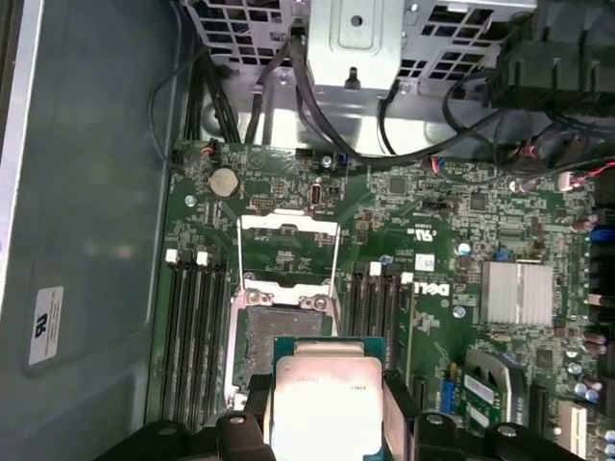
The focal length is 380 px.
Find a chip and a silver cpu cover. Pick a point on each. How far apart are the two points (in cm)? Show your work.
Chip: at (396, 182), depth ≈ 27.2 cm
Silver cpu cover: at (517, 290), depth ≈ 25.6 cm
Difference across the image ≈ 10.8 cm
Depth difference = 27.2 − 25.6 = 1.6 cm
Total distance = √(difference across the image² + depth difference²) = √(10.8² + 1.6²) = 10.9 cm
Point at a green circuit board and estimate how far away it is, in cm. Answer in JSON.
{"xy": [405, 218], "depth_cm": 27.0}
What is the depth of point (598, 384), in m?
0.256
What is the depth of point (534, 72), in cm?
20.1
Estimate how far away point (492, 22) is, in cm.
21.4
